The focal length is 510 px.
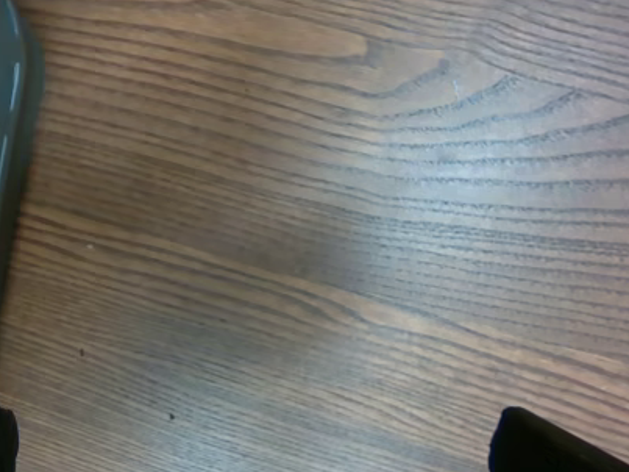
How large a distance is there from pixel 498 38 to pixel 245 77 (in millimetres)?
121

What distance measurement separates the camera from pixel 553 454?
0.083 metres

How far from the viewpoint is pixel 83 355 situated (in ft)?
0.875

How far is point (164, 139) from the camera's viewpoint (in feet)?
0.832

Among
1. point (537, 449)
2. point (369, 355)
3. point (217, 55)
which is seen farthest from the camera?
point (369, 355)

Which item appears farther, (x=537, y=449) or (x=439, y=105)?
(x=439, y=105)

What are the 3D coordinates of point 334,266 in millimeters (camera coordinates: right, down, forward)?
(9, 16, 264)

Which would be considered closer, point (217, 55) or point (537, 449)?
point (537, 449)

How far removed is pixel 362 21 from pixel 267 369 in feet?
0.597

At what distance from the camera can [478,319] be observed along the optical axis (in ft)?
0.886

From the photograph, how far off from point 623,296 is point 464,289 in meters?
0.077

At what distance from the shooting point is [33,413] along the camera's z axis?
27.0cm

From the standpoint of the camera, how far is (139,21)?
0.807ft

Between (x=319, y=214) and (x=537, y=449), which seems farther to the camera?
(x=319, y=214)

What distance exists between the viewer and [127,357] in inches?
10.53

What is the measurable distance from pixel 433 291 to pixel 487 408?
7.0cm

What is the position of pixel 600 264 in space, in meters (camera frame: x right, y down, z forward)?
(0.139, 0.014, 0.268)

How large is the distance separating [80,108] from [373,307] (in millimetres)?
183

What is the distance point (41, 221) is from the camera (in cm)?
25.6

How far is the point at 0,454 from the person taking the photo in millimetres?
89

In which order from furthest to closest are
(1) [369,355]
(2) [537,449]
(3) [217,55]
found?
1. (1) [369,355]
2. (3) [217,55]
3. (2) [537,449]

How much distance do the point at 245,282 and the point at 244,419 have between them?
0.077 metres

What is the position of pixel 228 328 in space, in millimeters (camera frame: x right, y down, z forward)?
(-46, 50, 267)
